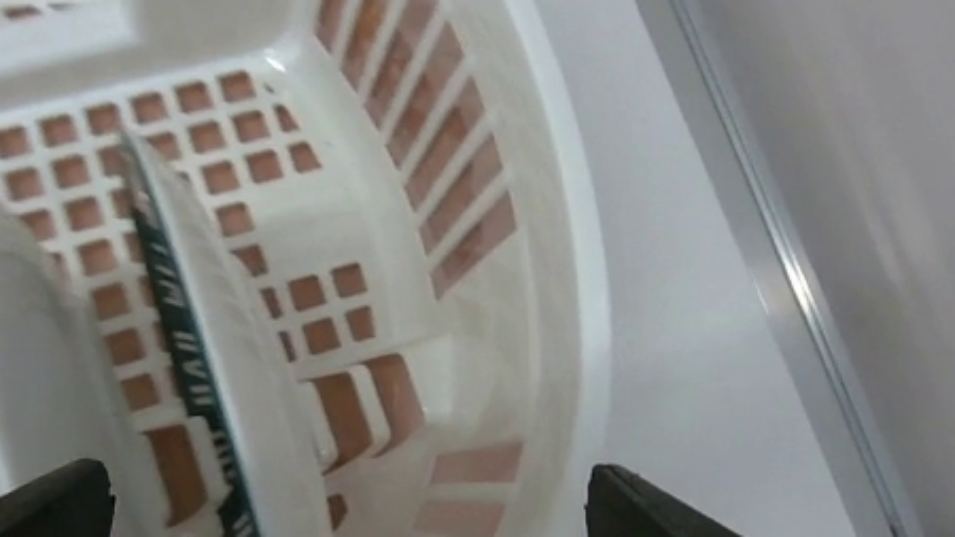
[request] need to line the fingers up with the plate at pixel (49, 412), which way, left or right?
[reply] Looks like left.
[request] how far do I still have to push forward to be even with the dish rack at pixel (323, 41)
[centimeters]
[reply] The dish rack at pixel (323, 41) is 28.6 cm ahead.
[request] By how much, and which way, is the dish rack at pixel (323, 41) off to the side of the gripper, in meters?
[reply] Something like 0.021 m left.
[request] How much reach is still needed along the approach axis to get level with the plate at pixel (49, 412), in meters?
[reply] 0.041 m forward.
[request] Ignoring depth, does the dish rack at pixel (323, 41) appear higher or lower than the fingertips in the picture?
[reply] The dish rack at pixel (323, 41) is higher in the picture.
